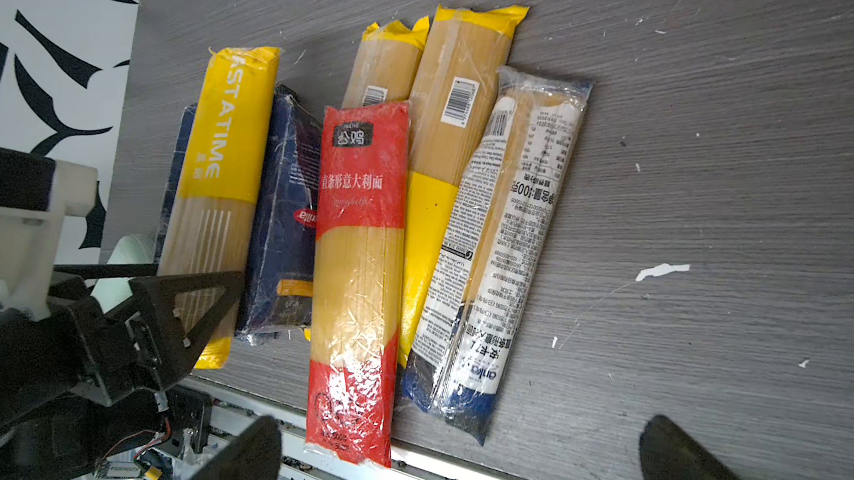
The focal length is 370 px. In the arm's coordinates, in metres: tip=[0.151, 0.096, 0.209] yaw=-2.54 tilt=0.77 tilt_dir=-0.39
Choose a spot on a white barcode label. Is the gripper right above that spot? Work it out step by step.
White barcode label: pixel (463, 88)
Where the gripper would land: (592, 335)
Error right in the image: about -0.092 m
Error up in the image: about 0.191 m
Image right, in the arm's axes = (cos(yaw), sin(yaw)) = (cos(-2.54), sin(-2.54)) = (-0.824, -0.566)
Image up, in the arm's axes = (-sin(yaw), cos(yaw)) = (0.566, -0.824)
Move = error right * image right + error up * image up = -0.092 * (-0.824, -0.566) + 0.191 * (0.566, -0.824) = (0.184, -0.105) m
New position = tip + move = (0.151, 0.096) + (0.184, -0.105) = (0.335, -0.009) m
Distance to move = sqrt(0.184^2 + (-0.105)^2) = 0.212 m
Lined up (within 0.02 m)? 0.212 >= 0.02, so no
